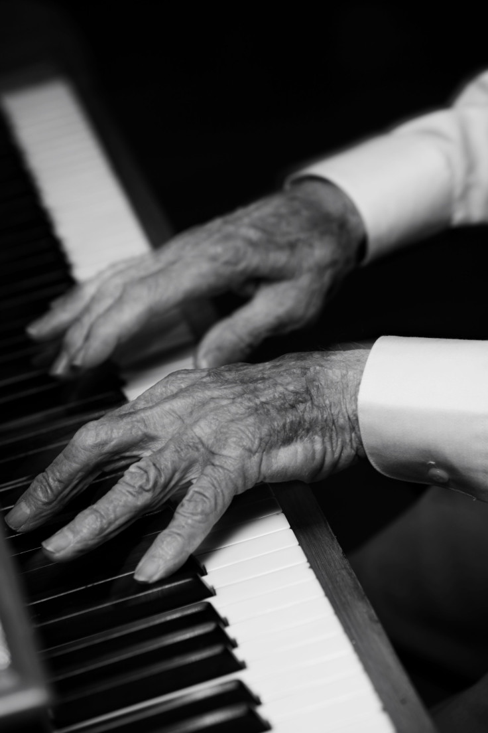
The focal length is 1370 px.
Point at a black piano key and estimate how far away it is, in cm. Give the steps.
Location: (146, 684)
Edge pixels: (54, 713), (234, 654)
Size in pixels = √((234 - 54)² + (713 - 654)²) = 189 px
Real size ≈ 8.5 cm
Distance from the camera = focal length · real size / size in pixels = 1370 · 8.5 / 189 = 61.6 cm
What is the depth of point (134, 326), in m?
0.781
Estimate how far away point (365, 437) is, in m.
0.722
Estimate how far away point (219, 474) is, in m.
0.671
